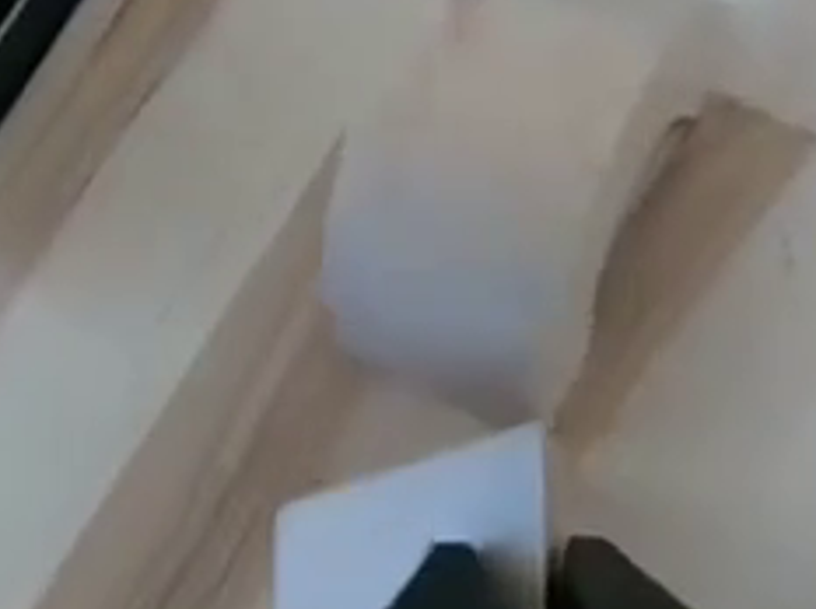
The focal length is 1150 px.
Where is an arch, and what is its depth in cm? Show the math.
Position in the image: (485, 183)
Edge pixels: (387, 95), (622, 227)
Span in pixels = √((622 - 387)² + (227 - 95)²) = 270 px
Actual span ≈ 3.1 cm
Distance = focal length × actual span / span in pixels = 1150 × 3.1 / 270 = 13.2 cm
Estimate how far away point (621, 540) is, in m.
0.137
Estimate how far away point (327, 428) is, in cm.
15.2
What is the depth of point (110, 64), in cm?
18.0
